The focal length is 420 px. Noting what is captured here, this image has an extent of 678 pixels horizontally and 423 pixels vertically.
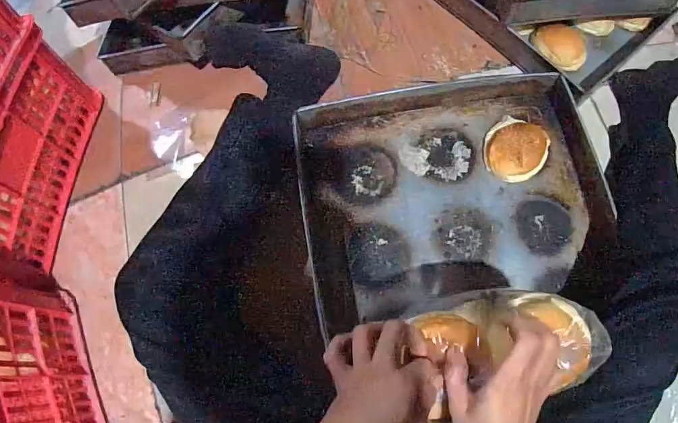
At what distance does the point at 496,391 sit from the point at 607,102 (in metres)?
0.565

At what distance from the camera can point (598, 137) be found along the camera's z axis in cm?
56.7

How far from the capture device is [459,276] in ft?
1.735

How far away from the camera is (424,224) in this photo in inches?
21.67

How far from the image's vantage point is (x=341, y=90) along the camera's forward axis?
0.629 m

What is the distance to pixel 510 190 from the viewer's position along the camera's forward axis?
555mm

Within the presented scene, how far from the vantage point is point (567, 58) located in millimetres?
602

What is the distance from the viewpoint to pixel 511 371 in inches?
10.58

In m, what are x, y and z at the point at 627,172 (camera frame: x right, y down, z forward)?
(0.435, -0.064, 0.527)

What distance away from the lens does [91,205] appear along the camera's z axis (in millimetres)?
630

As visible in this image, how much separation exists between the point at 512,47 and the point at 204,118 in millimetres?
506

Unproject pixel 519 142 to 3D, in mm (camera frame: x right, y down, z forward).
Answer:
(244, -97, 530)

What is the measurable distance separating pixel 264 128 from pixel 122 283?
0.871ft

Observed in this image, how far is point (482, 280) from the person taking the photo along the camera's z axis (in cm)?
52.6

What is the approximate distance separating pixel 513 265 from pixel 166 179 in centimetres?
53.0

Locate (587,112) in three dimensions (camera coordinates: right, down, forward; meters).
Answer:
(0.405, -0.168, 0.590)
